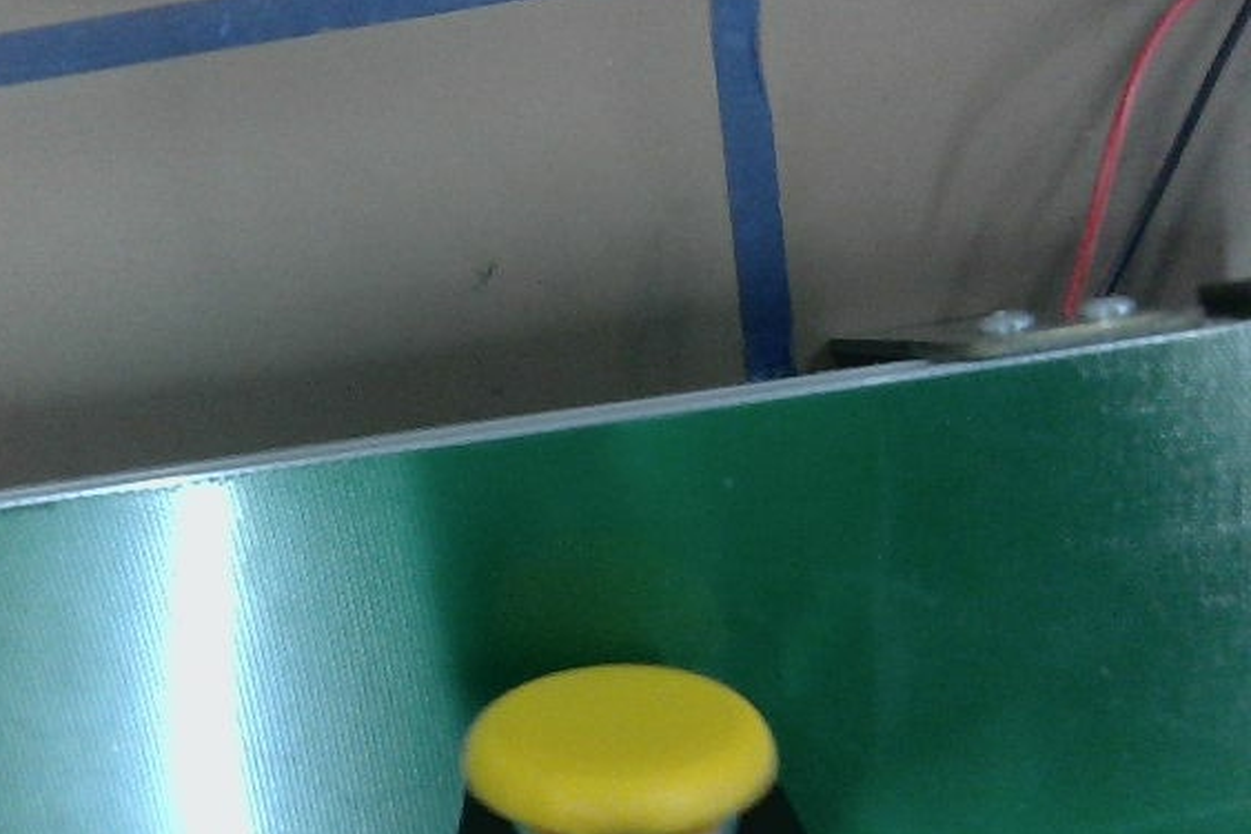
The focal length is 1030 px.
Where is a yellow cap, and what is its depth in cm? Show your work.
Pixel: (622, 764)
Edges: (464, 763), (777, 763)
Apparent span = 777 - 464 = 313 px
Real span ≈ 4.3 cm
Distance from the camera = focal length * real span / apparent span = 1030 * 4.3 / 313 = 14.2 cm
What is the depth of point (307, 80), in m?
0.209
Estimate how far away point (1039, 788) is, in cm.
15.1
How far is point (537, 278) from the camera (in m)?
0.213
